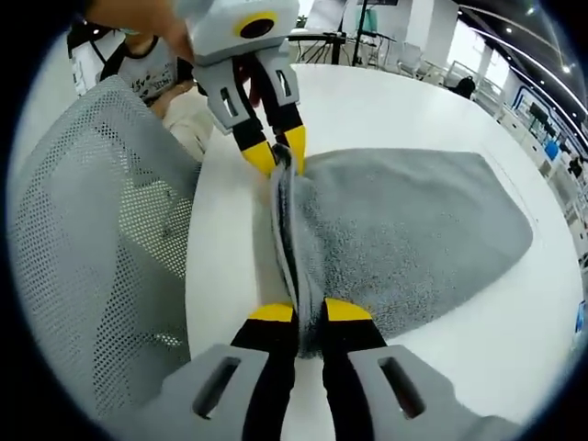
Q: Do you have the towel in sight? (Y/N)
A: Y
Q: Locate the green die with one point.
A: not in this picture
